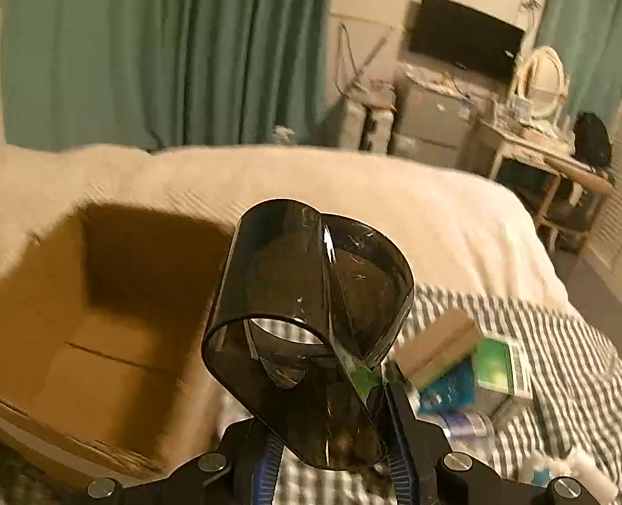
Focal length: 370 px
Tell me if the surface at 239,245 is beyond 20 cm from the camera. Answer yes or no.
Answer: no
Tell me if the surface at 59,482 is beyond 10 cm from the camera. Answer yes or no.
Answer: yes
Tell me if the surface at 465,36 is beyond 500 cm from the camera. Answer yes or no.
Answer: no
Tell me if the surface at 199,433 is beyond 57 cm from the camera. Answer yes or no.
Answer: no
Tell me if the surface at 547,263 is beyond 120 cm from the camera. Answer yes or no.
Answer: no
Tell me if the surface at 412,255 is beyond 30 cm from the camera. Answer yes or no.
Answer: yes
